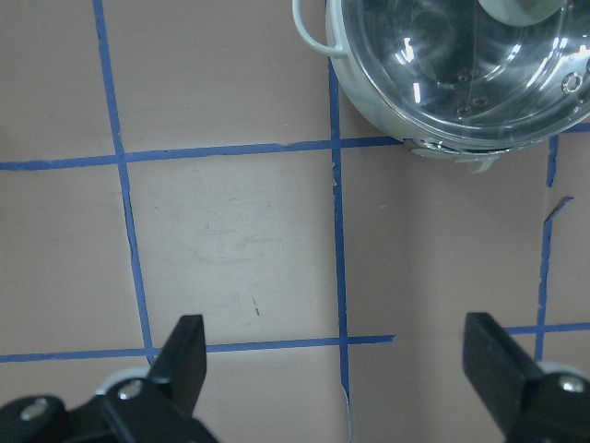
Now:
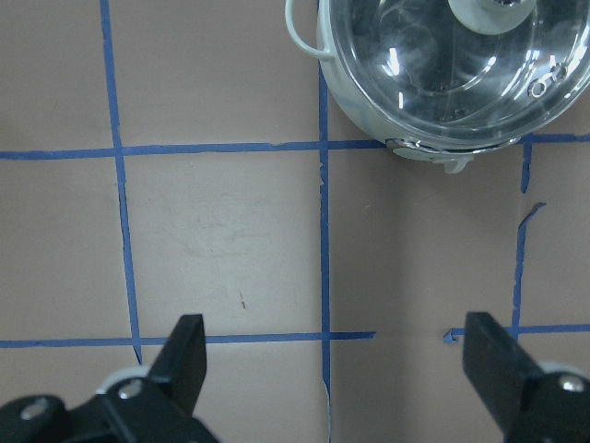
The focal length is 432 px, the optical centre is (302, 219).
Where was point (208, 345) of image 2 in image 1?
[224, 353]
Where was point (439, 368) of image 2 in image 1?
[461, 370]
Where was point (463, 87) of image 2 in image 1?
[485, 77]
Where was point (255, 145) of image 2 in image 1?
[264, 146]
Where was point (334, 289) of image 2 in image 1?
[350, 293]
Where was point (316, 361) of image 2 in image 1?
[334, 366]
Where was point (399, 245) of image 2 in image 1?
[418, 246]
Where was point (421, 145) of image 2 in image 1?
[443, 146]
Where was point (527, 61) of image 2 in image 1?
[554, 49]
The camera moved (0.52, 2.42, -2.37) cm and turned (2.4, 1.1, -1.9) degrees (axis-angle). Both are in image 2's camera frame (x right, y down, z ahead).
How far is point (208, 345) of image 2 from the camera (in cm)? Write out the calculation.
In image 1: (224, 353)
Lens distortion: small
Without the rotation = (224, 353) rotated by (-2.4, -1.1, 1.9) degrees = (209, 371)
Shift in y = 371 − 345 = 26 px
Pixels from centre = 371 − 219 = 152 px
Depth = (focal length × move down − pixels from centre × move ahead) ÷ shift = (432 × 2.42 − 152 × (-2.37)) ÷ 26 = (1045.44 − (-360.24)) ÷ 26 = 1405.68 ÷ 26 = 54.1 cm
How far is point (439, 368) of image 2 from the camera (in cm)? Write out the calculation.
In image 1: (461, 370)
Lens distortion: small
Without the rotation = (461, 370) rotated by (-2.4, -1.1, 1.9) degrees = (449, 395)
Shift in y = 395 − 368 = 27 px
Pixels from centre = 395 − 219 = 176 px
Depth = (focal length × move down − pixels from centre × move ahead) ÷ shift = (432 × 2.42 − 176 × (-2.37)) ÷ 27 = (1045.44 − (-417.12)) ÷ 27 = 1462.56 ÷ 27 = 54.2 cm
